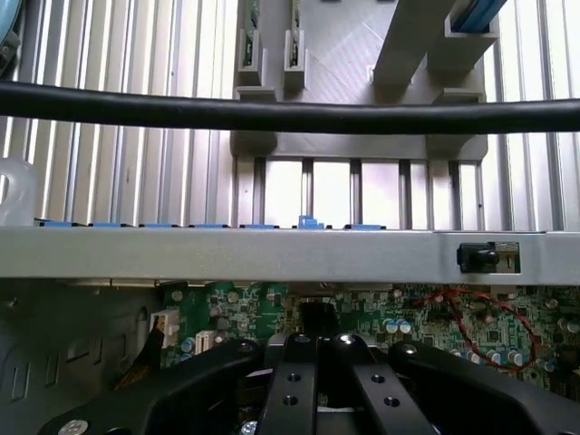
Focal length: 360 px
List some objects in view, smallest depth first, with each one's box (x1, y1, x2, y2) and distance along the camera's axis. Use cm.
translucent white plastic part: [0, 158, 37, 227], 14.7 cm
red wire: [416, 288, 536, 372], 25.2 cm
green circuit board: [164, 283, 580, 388], 25.5 cm

